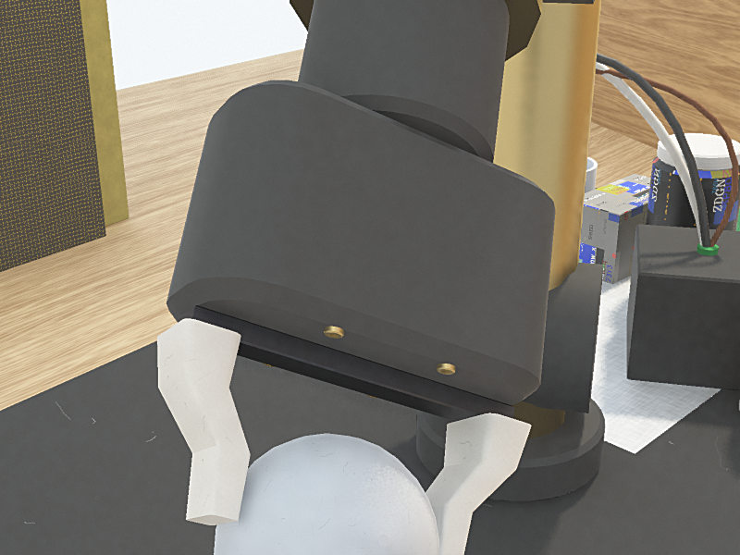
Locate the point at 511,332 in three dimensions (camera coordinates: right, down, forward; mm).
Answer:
(38, 15, 280)

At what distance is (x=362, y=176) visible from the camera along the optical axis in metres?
0.269

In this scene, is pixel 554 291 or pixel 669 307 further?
pixel 669 307

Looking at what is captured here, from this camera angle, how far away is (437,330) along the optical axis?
0.879 feet

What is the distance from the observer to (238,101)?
27.3 cm

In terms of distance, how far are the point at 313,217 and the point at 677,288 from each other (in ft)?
2.053

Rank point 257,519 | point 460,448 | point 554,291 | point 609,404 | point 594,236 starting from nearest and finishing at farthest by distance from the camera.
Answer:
point 257,519 → point 460,448 → point 554,291 → point 609,404 → point 594,236

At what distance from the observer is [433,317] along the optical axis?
26.8 centimetres

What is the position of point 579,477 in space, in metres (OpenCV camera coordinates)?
(0.145, 0.139, 0.718)

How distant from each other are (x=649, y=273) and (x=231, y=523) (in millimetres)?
638

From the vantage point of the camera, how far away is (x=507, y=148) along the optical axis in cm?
66.2

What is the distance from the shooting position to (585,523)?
2.270ft

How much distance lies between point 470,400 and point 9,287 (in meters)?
3.332

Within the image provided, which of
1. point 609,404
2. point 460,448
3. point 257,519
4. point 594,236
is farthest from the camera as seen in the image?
point 594,236

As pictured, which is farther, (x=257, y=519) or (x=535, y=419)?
(x=535, y=419)

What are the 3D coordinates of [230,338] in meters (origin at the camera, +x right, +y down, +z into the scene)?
(-0.034, 0.015, 0.253)

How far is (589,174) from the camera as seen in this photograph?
110.7 cm

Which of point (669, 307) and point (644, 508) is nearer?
point (644, 508)

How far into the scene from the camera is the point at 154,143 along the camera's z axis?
4.932 meters

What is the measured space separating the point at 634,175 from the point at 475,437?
0.899m

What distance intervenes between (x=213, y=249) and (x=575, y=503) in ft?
1.699

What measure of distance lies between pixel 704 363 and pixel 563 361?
22.6 cm

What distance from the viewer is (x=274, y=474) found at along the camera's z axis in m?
0.250
